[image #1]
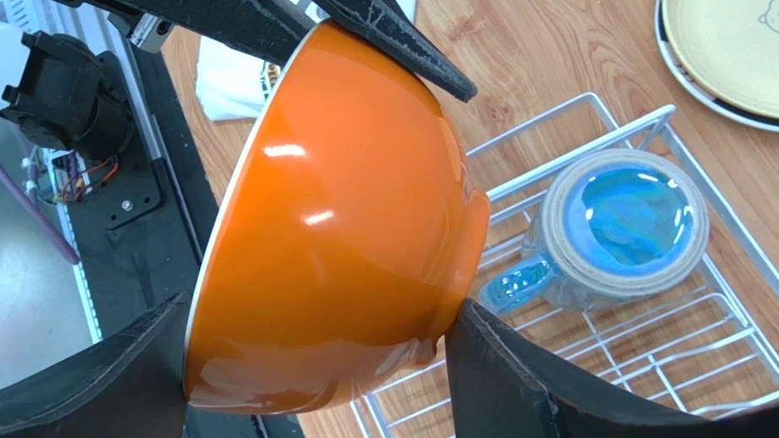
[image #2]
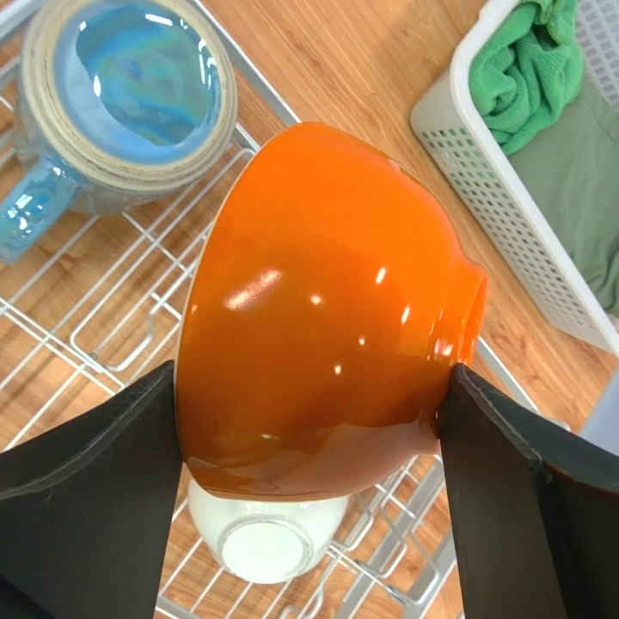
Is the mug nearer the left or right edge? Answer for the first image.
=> Right.
